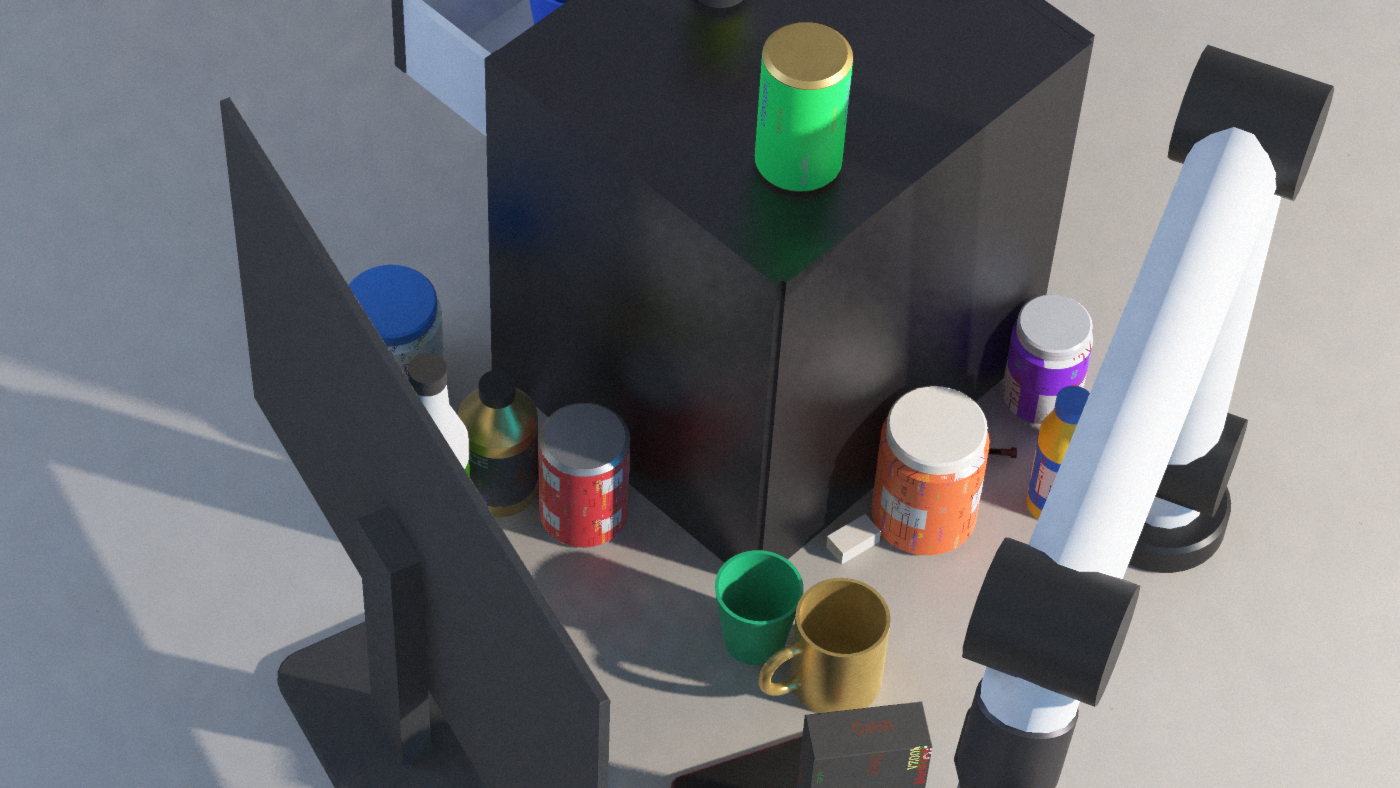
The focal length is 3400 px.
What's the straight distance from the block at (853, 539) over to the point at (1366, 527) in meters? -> 0.44
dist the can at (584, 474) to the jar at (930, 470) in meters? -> 0.28
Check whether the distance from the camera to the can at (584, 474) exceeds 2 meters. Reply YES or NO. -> YES.
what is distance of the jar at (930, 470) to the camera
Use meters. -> 2.73
